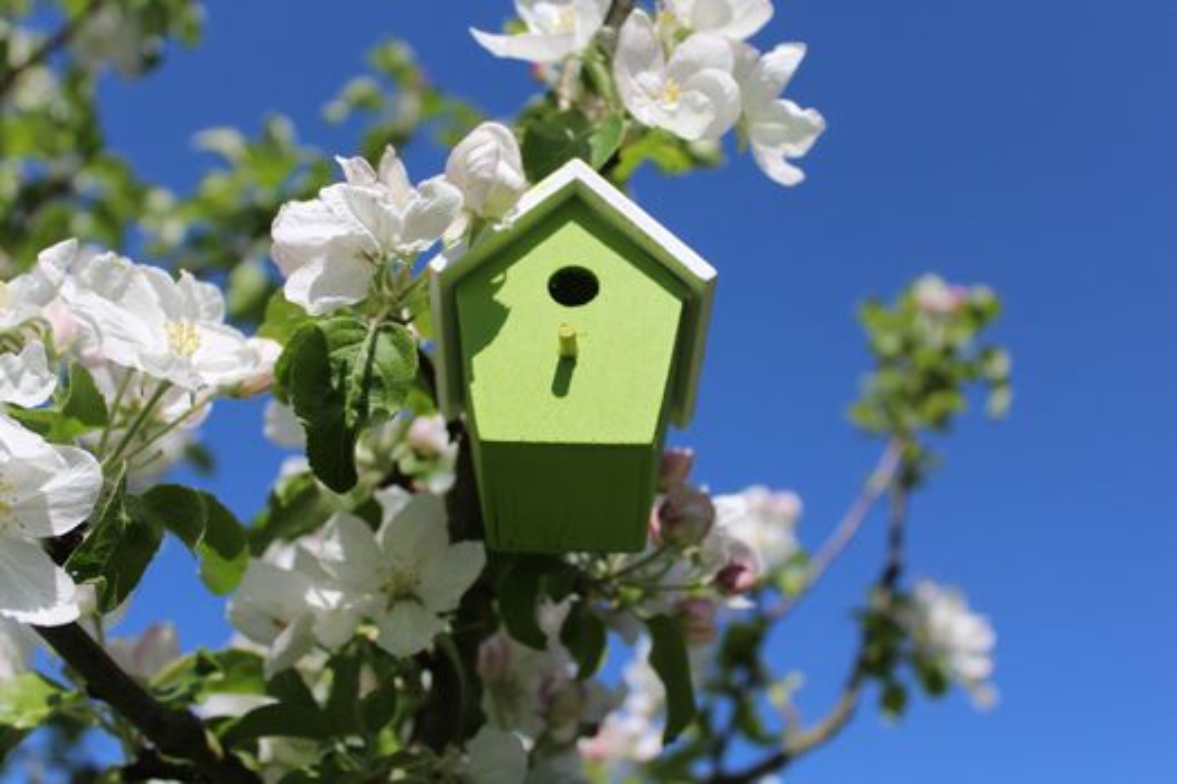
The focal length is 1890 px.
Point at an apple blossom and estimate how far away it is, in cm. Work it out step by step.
Position in the image: (160, 323)
Endpoints: (75, 276), (254, 372)
Span in the image = √((254 - 75)² + (372 - 276)²) = 203 px
Physical span ≈ 3.9 cm
Distance from the camera = focal length · physical span / span in the image = 1890 · 3.9 / 203 = 36.3 cm
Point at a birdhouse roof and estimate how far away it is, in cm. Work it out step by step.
Position in the image: (617, 218)
Endpoints: (431, 278), (714, 276)
Span in the image = √((714 - 431)² + (278 - 276)²) = 283 px
Physical span ≈ 5.7 cm
Distance from the camera = focal length · physical span / span in the image = 1890 · 5.7 / 283 = 38.1 cm
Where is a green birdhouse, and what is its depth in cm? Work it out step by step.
Position in the image: (570, 364)
Endpoints: (557, 552), (584, 166)
Span in the image = √((584 - 557)² + (552 - 166)²) = 387 px
Physical span ≈ 7.7 cm
Distance from the camera = focal length · physical span / span in the image = 1890 · 7.7 / 387 = 37.6 cm
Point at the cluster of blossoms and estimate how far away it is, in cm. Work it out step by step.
Position in the image: (359, 583)
Endpoints: (234, 623), (480, 545)
Span in the image = √((480 - 234)² + (623 - 545)²) = 258 px
Physical span ≈ 5.6 cm
Distance from the camera = focal length · physical span / span in the image = 1890 · 5.6 / 258 = 41.0 cm
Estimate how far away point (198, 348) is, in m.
0.363
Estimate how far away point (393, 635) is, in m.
0.395
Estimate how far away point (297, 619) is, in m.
0.404
